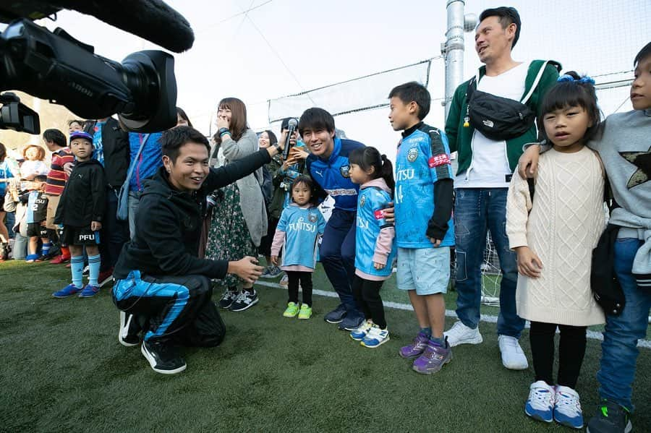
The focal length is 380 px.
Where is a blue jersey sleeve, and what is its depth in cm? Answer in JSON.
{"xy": [438, 156], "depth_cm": 168.1}
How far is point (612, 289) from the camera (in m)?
1.273
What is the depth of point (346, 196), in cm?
223.2
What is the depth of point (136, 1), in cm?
90.5
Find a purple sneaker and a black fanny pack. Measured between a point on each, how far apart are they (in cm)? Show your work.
Purple sneaker: at (432, 358), depth ≈ 164.7 cm
Black fanny pack: at (499, 112), depth ≈ 168.5 cm
Gap across the image ≈ 111.7 cm
Depth gap = 168.5 − 164.7 = 3.8 cm
Straight-line distance = √(gap across the image² + depth gap²) = √(111.7² + 3.8²) = 111.8 cm
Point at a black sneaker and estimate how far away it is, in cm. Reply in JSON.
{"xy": [163, 358], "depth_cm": 168.4}
